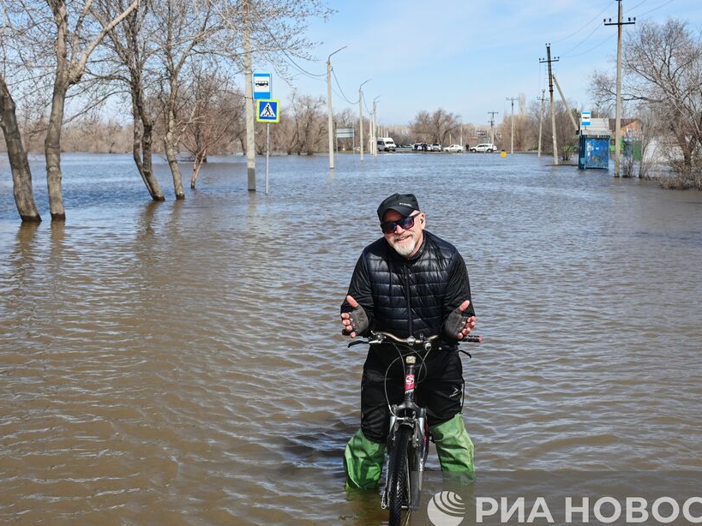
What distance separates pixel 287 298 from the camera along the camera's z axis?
11880 millimetres

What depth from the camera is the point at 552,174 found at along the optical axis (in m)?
54.9

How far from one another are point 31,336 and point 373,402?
599cm

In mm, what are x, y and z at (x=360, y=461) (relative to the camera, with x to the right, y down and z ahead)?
(55, 1116, 5087)

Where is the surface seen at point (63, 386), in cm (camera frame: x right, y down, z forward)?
(-240, 104, 775)

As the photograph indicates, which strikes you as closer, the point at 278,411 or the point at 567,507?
the point at 567,507

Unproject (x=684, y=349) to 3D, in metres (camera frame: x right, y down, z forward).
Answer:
(3.26, 0.85, 8.63)

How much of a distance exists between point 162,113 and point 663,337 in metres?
26.3

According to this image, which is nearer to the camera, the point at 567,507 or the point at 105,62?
the point at 567,507

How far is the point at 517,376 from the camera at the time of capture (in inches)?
307

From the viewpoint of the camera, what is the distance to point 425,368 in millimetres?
4731

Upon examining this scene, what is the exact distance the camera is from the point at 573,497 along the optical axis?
5.17 meters

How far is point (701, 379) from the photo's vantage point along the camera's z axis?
24.7 feet

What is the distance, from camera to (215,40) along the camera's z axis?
978 inches

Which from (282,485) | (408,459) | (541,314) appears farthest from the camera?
(541,314)

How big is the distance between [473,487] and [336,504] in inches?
32.7

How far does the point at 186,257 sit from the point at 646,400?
10647 millimetres

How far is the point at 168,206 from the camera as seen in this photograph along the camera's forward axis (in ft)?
95.3

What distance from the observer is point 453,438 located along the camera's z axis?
493cm

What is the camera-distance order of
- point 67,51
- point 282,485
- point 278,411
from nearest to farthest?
point 282,485, point 278,411, point 67,51

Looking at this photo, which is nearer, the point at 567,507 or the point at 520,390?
the point at 567,507

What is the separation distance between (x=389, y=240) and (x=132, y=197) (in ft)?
97.7

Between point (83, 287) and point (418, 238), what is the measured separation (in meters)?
9.34
